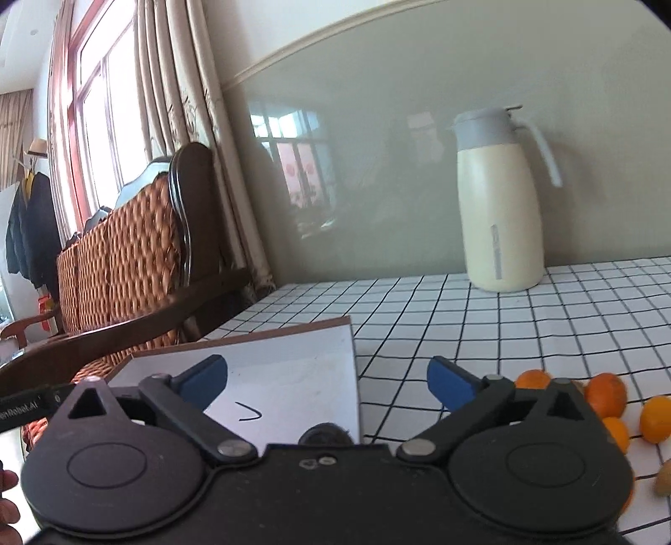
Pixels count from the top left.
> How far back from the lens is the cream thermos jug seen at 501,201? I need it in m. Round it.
0.38 metres
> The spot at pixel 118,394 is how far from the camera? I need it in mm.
73 millimetres
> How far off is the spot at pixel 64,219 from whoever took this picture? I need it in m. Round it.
1.37 metres
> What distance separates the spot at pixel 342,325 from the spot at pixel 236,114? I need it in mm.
639 millimetres
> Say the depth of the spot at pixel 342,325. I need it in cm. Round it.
36 centimetres
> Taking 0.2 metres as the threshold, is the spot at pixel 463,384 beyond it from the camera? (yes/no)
No
